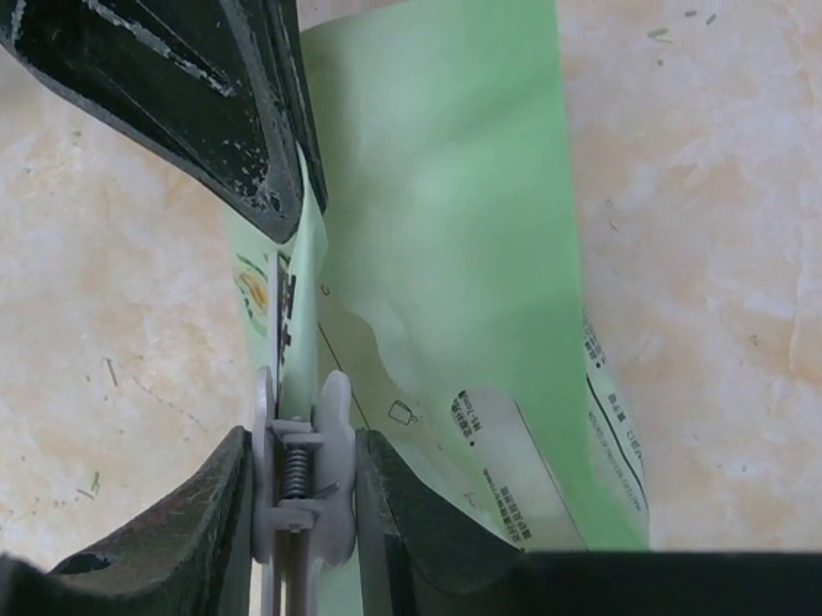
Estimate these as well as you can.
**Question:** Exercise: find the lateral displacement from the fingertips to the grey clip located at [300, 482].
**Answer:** Left 3 millimeters.

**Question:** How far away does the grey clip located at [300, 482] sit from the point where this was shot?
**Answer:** About 143 millimeters.

